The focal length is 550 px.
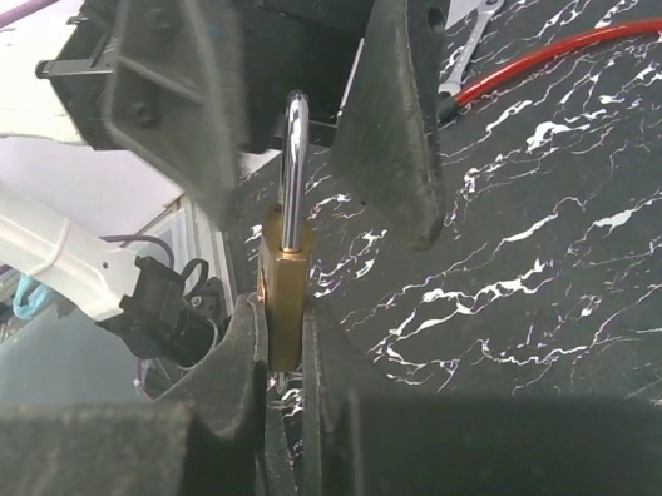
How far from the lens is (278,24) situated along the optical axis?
0.610 feet

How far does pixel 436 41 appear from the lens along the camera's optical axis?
17.8 centimetres

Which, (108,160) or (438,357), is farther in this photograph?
(108,160)

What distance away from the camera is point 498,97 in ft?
1.966

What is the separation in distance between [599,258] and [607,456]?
45.4 cm

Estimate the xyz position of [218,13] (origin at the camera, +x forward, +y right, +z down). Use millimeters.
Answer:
(139, -29, -62)

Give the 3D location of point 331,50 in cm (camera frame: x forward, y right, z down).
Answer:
(19.8, 0.0, -7.2)

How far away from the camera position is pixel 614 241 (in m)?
0.443

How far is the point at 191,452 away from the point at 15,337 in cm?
107.1

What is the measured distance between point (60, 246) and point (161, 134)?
0.357 meters

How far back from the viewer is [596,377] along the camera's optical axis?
39.8cm

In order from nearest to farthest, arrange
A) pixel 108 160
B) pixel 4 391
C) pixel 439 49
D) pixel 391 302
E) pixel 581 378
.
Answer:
pixel 439 49 < pixel 581 378 < pixel 391 302 < pixel 108 160 < pixel 4 391

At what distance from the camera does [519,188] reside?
0.520m

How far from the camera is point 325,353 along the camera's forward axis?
99 millimetres

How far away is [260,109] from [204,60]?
62 millimetres

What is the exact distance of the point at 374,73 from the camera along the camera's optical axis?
0.182 m

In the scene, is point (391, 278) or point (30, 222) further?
point (391, 278)

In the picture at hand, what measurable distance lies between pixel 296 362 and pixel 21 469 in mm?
94

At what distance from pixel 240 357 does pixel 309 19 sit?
0.136 m

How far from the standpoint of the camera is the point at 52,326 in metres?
0.887

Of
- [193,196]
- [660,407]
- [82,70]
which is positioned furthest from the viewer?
[660,407]

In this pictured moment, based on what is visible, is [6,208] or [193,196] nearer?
[193,196]

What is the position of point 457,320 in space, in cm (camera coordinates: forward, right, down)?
(48.2, 10.9, 6.2)
